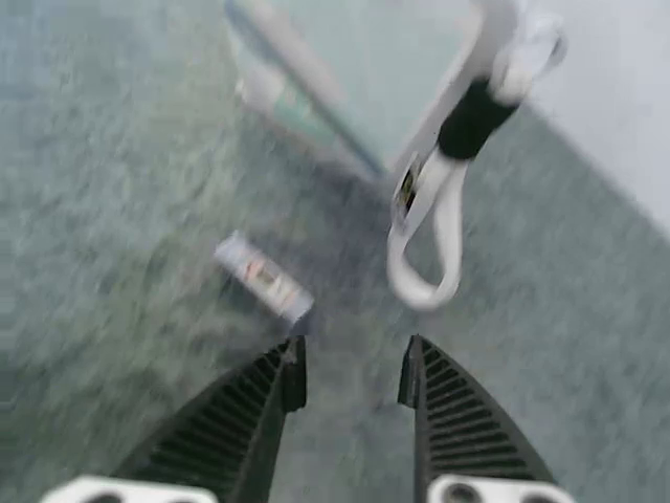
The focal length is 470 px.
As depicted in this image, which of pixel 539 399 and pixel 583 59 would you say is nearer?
pixel 539 399

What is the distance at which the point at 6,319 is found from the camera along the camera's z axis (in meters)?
0.23

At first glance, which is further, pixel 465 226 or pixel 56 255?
pixel 465 226

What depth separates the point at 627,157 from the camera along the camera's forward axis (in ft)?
1.33

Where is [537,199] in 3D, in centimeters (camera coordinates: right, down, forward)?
(15.4, -4.2, 38.1)

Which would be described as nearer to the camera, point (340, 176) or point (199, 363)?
point (199, 363)

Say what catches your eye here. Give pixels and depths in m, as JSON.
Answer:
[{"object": "small tube", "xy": [264, 277], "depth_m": 0.263}]

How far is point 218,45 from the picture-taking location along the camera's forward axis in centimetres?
36.5

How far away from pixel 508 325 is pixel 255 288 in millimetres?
166

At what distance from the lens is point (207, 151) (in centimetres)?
31.1

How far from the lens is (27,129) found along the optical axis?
27.6cm

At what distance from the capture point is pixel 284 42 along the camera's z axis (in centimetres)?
15.2

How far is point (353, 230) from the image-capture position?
31.1 centimetres

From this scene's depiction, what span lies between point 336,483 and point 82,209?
0.661 ft

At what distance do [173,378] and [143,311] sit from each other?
39mm

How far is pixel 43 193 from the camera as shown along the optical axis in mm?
262

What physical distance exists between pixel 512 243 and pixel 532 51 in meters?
0.22

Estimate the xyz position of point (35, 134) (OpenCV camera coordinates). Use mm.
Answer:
(-182, -68, 276)
